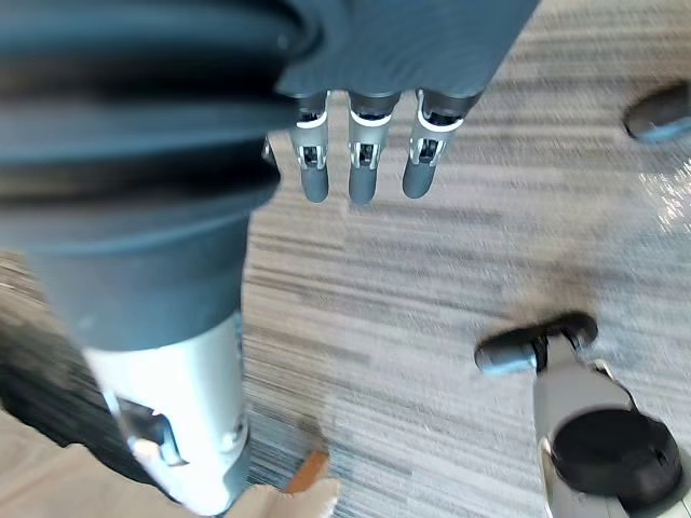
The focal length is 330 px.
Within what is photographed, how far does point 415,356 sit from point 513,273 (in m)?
0.259

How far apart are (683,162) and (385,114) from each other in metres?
0.597

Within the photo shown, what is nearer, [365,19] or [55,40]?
[55,40]

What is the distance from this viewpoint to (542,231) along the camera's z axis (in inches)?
21.83

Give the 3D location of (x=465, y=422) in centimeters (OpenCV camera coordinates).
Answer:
(27.2, 31.8, 68.7)

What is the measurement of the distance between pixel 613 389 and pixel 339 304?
18.86 inches

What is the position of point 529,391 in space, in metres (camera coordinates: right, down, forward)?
(0.372, 0.231, 0.628)

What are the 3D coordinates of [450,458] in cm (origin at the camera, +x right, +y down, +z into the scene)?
(25.0, 40.9, 71.4)

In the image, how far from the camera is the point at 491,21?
0.068m

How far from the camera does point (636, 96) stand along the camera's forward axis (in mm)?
464

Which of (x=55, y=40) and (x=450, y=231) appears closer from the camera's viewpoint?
(x=55, y=40)

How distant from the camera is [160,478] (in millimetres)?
105

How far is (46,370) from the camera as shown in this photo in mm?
1156

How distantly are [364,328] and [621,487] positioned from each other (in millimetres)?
503

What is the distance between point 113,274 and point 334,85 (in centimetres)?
6.3

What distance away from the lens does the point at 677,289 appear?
51.0 centimetres

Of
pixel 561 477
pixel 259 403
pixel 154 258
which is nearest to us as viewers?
pixel 154 258

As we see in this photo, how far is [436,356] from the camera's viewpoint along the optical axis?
684 mm

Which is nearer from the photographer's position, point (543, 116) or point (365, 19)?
point (365, 19)

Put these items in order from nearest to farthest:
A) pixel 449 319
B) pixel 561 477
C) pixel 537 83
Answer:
pixel 561 477
pixel 537 83
pixel 449 319

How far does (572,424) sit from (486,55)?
350mm

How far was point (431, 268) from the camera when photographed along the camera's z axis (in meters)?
0.634

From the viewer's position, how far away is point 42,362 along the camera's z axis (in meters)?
1.157
